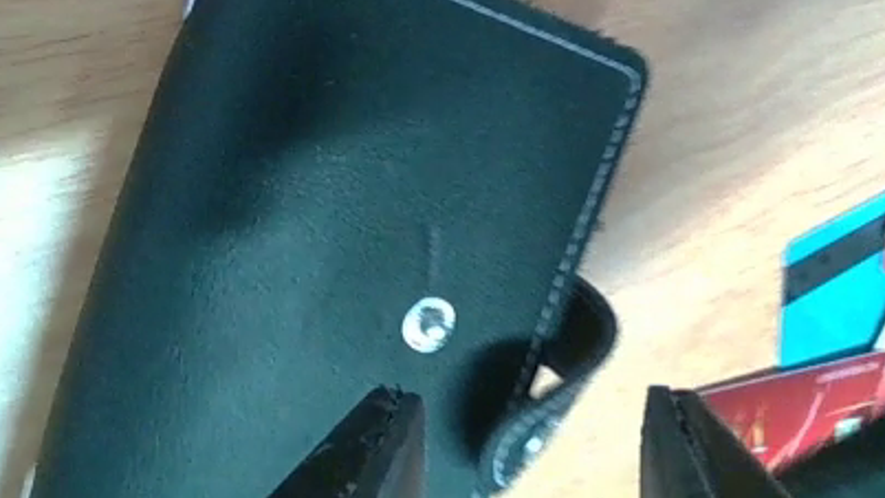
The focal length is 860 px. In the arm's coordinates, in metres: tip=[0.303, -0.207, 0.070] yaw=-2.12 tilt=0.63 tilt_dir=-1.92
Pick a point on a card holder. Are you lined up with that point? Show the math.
Card holder: pixel (381, 146)
Where the gripper would land if lowered straight down: (366, 276)
Error right in the image: about 0.004 m
Error up in the image: about 0.020 m
Image right, in the arm's axes = (cos(yaw), sin(yaw)) = (cos(-2.12), sin(-2.12)) = (-0.522, -0.853)
Image up, in the arm's axes = (-sin(yaw), cos(yaw)) = (0.853, -0.522)
Move = error right * image right + error up * image up = 0.004 * (-0.522, -0.853) + 0.020 * (0.853, -0.522) = (0.015, -0.014) m
Target = tip + move = (0.303, -0.207) + (0.015, -0.014) = (0.318, -0.221) m
Distance to move = sqrt(0.015^2 + (-0.014)^2) = 0.021 m
Lined up (within 0.02 m)? 0.021 >= 0.02, so no
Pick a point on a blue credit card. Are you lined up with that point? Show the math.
Blue credit card: pixel (839, 289)
Where the gripper would land if lowered straight down: (366, 276)
Error right in the image: about 0.144 m
Error up in the image: about -0.056 m
Image right, in the arm's axes = (cos(yaw), sin(yaw)) = (cos(-2.12), sin(-2.12)) = (-0.522, -0.853)
Image up, in the arm's axes = (-sin(yaw), cos(yaw)) = (0.853, -0.522)
Move = error right * image right + error up * image up = 0.144 * (-0.522, -0.853) + (-0.056) * (0.853, -0.522) = (-0.123, -0.094) m
Target = tip + move = (0.303, -0.207) + (-0.123, -0.094) = (0.180, -0.301) m
Distance to move = sqrt((-0.123)^2 + (-0.094)^2) = 0.155 m
Lined up (within 0.02 m)? 0.155 >= 0.02, so no
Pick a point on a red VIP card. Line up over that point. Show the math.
Red VIP card: pixel (782, 413)
Where the gripper would land if lowered straight down: (366, 276)
Error right in the image: about 0.124 m
Error up in the image: about -0.088 m
Image right, in the arm's axes = (cos(yaw), sin(yaw)) = (cos(-2.12), sin(-2.12)) = (-0.522, -0.853)
Image up, in the arm's axes = (-sin(yaw), cos(yaw)) = (0.853, -0.522)
Move = error right * image right + error up * image up = 0.124 * (-0.522, -0.853) + (-0.088) * (0.853, -0.522) = (-0.140, -0.060) m
Target = tip + move = (0.303, -0.207) + (-0.140, -0.060) = (0.163, -0.267) m
Distance to move = sqrt((-0.140)^2 + (-0.060)^2) = 0.152 m
Lined up to begin with (within 0.02 m)? 0.152 >= 0.02, so no
